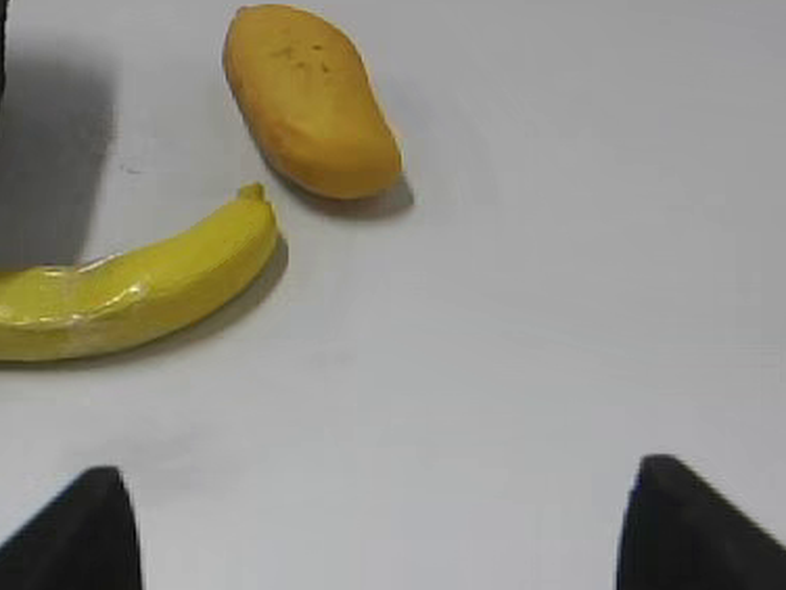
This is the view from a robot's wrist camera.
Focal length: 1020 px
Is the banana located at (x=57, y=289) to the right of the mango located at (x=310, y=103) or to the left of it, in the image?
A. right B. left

B.

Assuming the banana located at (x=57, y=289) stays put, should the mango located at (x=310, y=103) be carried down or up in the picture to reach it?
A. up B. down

B.

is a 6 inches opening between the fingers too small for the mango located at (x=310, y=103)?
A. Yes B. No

B.

